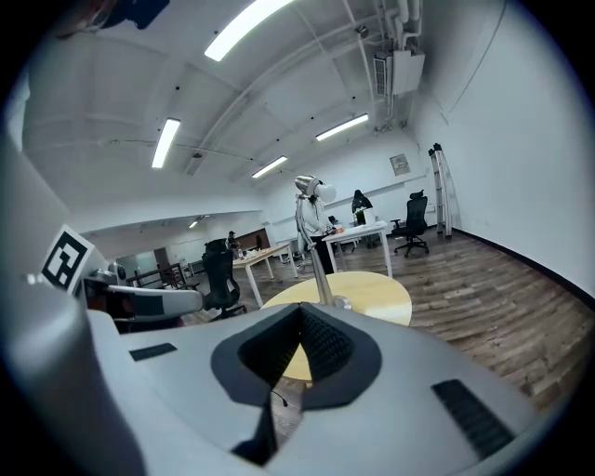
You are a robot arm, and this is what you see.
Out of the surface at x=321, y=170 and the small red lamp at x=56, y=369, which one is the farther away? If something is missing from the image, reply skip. skip
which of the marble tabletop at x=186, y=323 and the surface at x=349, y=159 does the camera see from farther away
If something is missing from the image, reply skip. skip
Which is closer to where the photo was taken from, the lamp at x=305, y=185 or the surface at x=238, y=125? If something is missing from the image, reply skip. lamp at x=305, y=185
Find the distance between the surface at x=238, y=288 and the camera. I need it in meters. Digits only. 1.80
